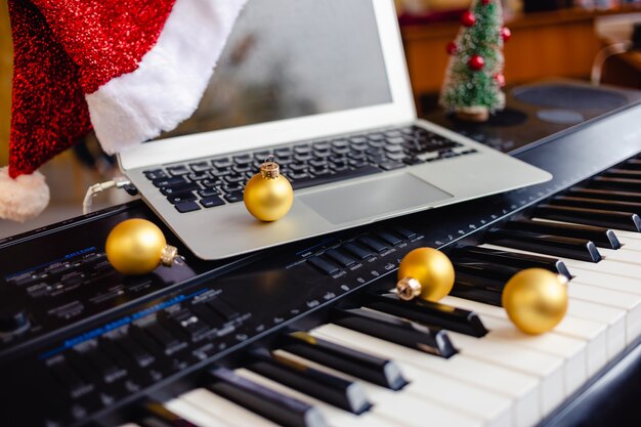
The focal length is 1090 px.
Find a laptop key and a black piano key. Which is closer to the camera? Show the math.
Laptop key: at (335, 177), depth: about 90.5 cm
Black piano key: at (310, 381), depth: about 64.9 cm
Compare the depths: 64.9 < 90.5
Answer: black piano key
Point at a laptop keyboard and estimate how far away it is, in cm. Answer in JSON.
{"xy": [300, 166], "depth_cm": 93.1}
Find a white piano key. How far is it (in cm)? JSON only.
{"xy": [533, 342], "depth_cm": 68.2}
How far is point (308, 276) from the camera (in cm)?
76.2
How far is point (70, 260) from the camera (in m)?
0.77
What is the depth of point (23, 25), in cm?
87.6
